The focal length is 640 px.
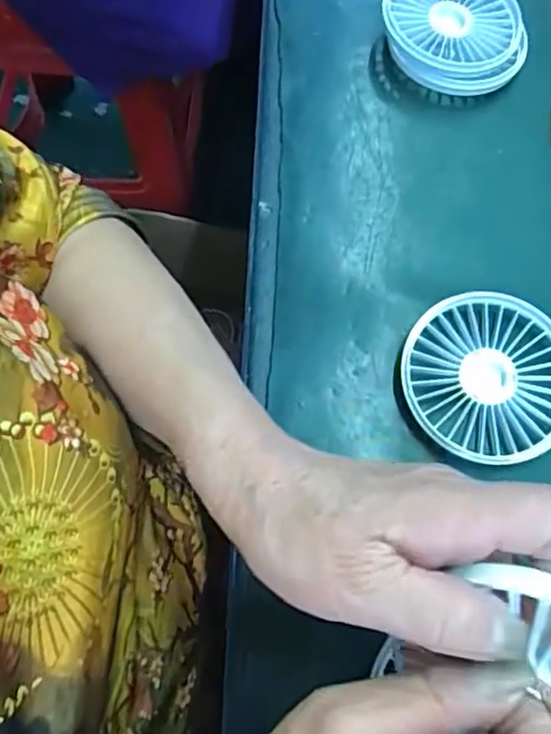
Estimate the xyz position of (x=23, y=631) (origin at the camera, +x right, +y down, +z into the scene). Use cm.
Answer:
(-8.4, 8.6, 21.9)

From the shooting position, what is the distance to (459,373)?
336 mm

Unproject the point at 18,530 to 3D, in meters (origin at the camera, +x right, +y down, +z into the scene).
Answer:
(-0.086, 0.053, 0.218)

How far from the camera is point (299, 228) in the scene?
374 mm

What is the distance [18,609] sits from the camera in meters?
0.218

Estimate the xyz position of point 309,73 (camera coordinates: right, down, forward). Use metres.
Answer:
(0.022, -0.196, 0.406)

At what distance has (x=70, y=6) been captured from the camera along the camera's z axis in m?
0.643

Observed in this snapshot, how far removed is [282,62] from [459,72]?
114 millimetres

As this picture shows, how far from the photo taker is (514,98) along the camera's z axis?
0.403m

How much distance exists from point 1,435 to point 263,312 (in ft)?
0.583

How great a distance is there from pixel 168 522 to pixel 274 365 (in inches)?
4.15

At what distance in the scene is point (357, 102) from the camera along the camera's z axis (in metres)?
0.401

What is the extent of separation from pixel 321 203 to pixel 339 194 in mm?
13

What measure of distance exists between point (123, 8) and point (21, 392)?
0.561 meters

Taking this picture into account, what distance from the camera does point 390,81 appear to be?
1.337 feet

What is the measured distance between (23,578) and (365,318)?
21.5cm

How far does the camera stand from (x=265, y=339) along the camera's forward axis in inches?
14.09

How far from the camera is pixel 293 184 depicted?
385 millimetres
